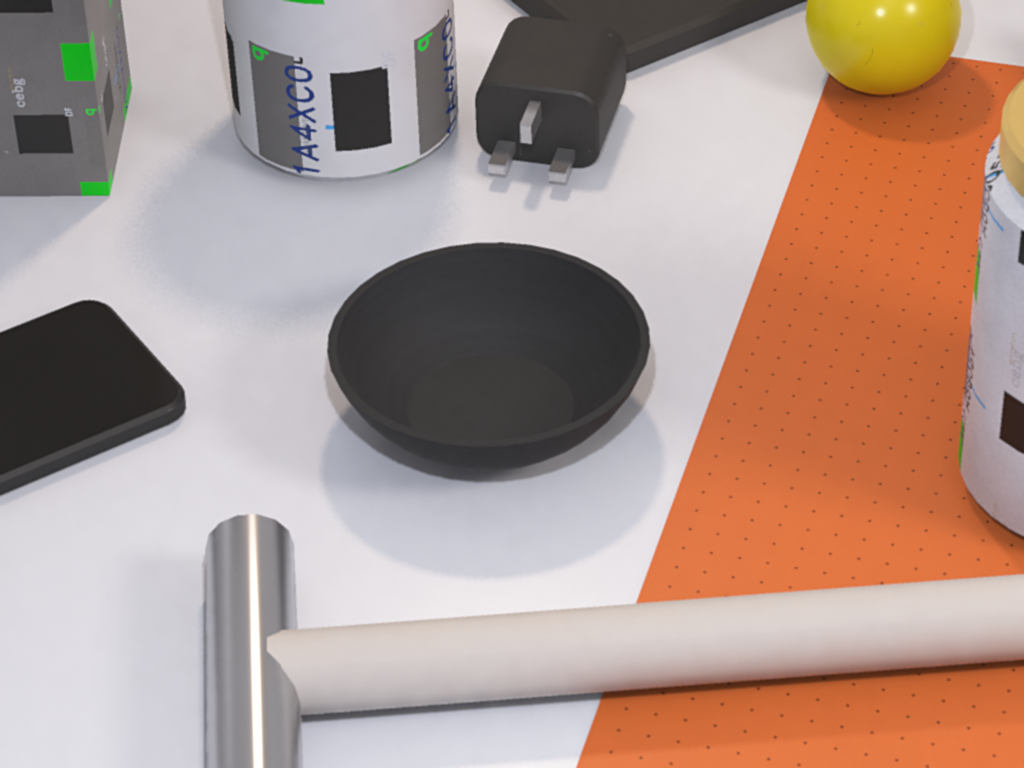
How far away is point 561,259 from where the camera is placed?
3.273ft

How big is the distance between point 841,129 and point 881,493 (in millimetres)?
198

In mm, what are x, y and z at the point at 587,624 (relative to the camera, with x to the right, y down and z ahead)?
(22, 69, 875)

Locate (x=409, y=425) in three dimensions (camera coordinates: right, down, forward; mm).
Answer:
(-33, 13, 976)

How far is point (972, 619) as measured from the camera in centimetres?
87.7

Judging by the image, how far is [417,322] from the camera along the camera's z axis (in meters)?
1.001

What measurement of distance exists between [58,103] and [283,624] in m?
0.259

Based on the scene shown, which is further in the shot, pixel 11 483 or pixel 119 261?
pixel 119 261

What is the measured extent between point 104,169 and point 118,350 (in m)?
0.098

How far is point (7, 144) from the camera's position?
1.069 m

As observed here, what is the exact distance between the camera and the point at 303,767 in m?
0.870

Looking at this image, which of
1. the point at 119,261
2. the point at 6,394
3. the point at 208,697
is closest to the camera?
the point at 208,697

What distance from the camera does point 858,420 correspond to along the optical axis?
3.214 ft

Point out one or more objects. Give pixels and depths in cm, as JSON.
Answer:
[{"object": "bowl", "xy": [489, 353], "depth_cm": 100.4}]

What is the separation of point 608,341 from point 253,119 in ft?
0.575

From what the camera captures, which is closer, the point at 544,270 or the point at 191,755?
the point at 191,755

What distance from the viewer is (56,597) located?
3.038 ft

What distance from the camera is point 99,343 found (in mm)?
1007
